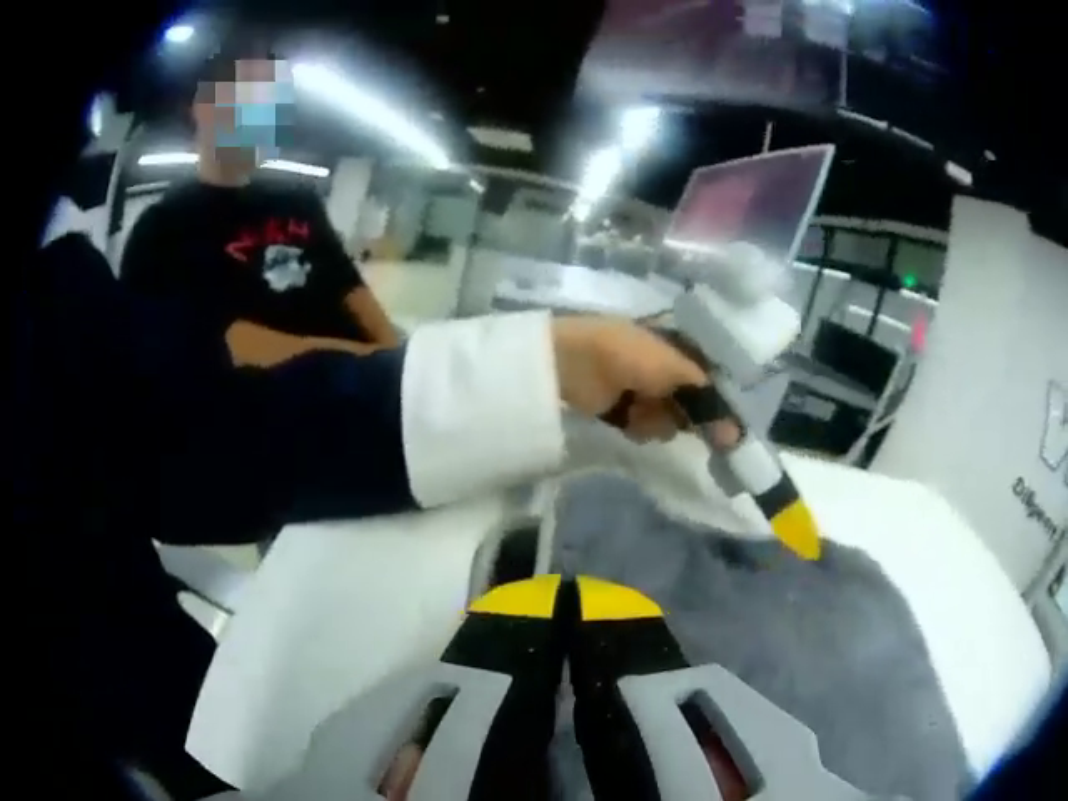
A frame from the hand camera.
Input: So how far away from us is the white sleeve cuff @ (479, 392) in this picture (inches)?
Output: 7.0 in
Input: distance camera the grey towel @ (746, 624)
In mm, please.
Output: 137 mm
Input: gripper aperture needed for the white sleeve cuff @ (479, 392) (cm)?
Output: 8.1 cm
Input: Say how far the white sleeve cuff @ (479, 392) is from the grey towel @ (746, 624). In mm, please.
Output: 183 mm
